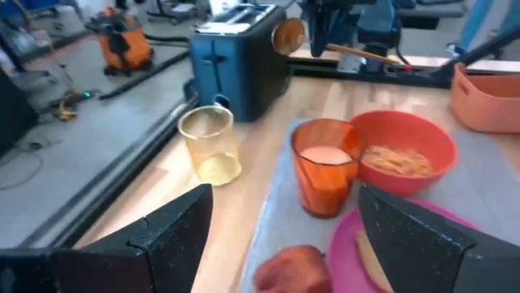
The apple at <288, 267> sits 17.6 cm from the gripper's fingertips.
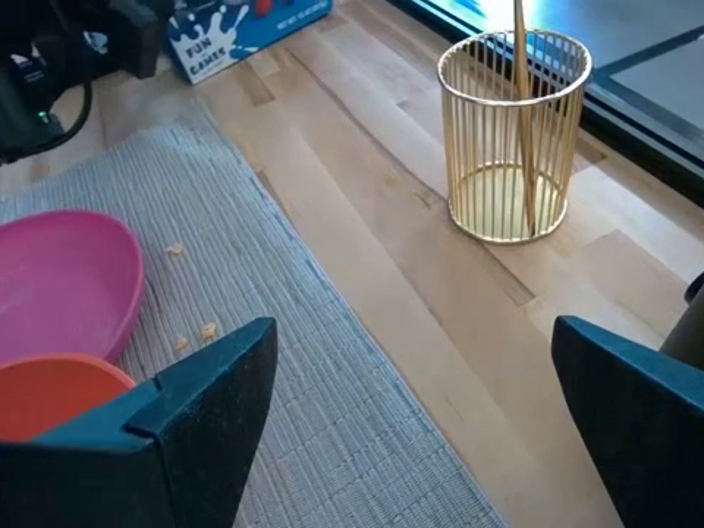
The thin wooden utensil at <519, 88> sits 21.5 cm from the gripper's fingertips.
